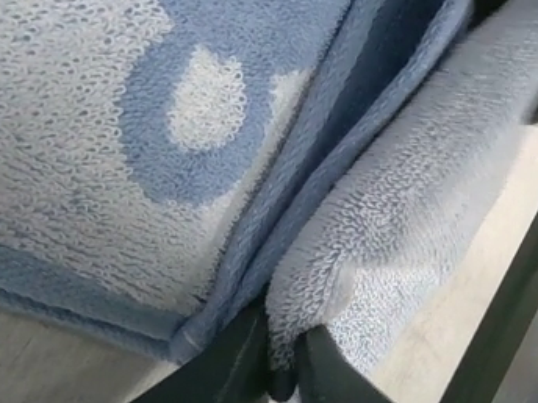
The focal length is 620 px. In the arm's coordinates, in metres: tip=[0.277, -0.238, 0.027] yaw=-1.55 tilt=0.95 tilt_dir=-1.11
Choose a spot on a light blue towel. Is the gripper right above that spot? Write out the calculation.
Light blue towel: pixel (91, 86)
Where the gripper would land: (234, 298)
Offset right in the image: about -0.032 m
Offset up in the image: about 0.062 m
Image right, in the arm's axes = (cos(yaw), sin(yaw)) = (cos(-1.55), sin(-1.55)) = (0.021, -1.000)
Image up, in the arm's axes = (-sin(yaw), cos(yaw)) = (1.000, 0.021)
Move = offset right * image right + offset up * image up = -0.032 * (0.021, -1.000) + 0.062 * (1.000, 0.021) = (0.061, 0.033) m
Goal = tip + move = (0.277, -0.238) + (0.061, 0.033) = (0.338, -0.205) m
Length of the move = sqrt(0.061^2 + 0.033^2) = 0.069 m
Lined up (within 0.02 m)? 0.069 >= 0.02, so no
